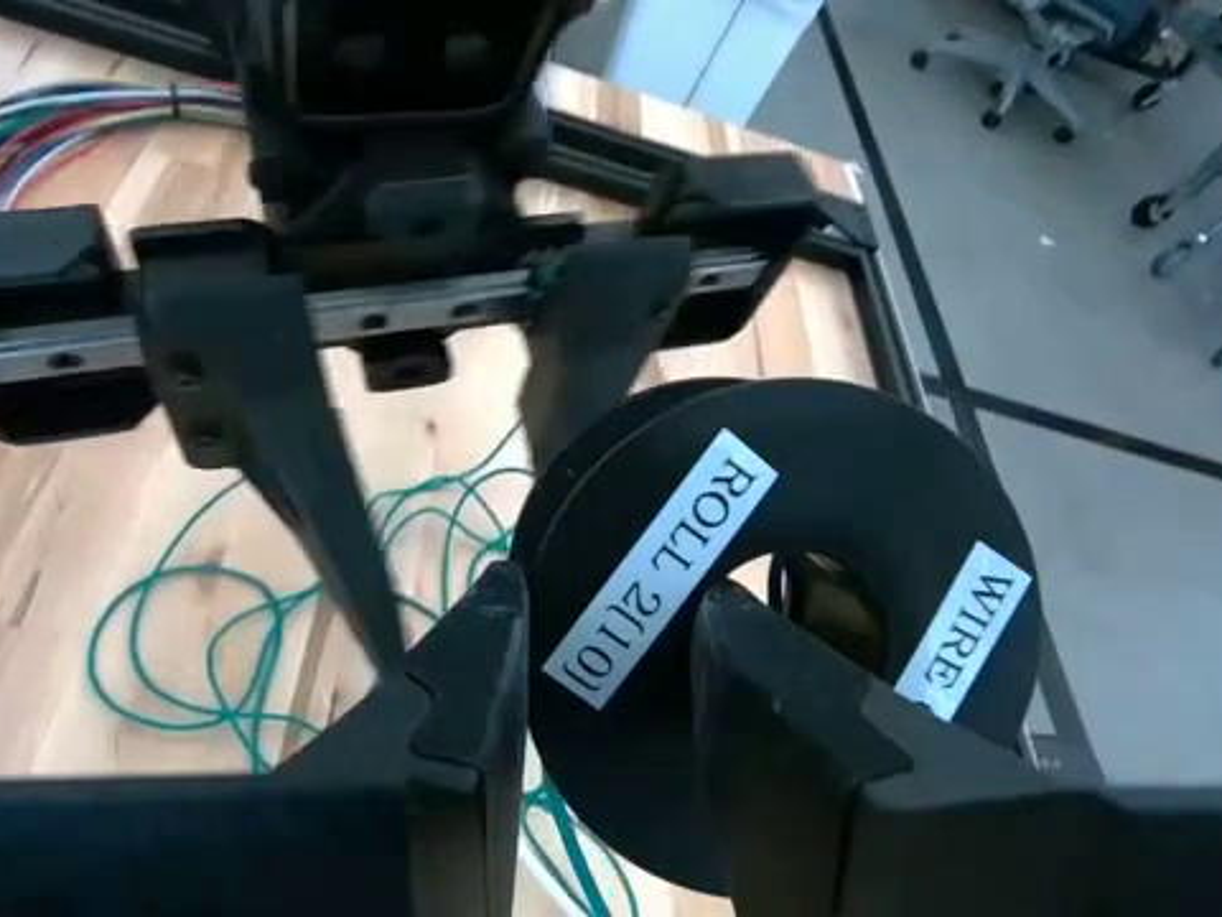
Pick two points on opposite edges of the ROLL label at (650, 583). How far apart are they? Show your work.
Real size ≈ 3.7 cm
Edge pixels: (571, 689), (751, 451)
Size in pixels = sqrt((751 - 571)^2 + (689 - 451)^2) = 298 px
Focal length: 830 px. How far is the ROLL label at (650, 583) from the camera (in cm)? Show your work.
Distance = focal length * real size / size in pixels = 830 * 3.7 / 298 = 10.3 cm
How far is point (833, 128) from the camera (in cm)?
265.8
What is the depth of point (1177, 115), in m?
3.658
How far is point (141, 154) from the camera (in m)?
0.526
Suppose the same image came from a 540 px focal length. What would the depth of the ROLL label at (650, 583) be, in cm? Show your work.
Distance = focal length * real size / size in pixels = 540 * 3.7 / 298 = 6.7 cm
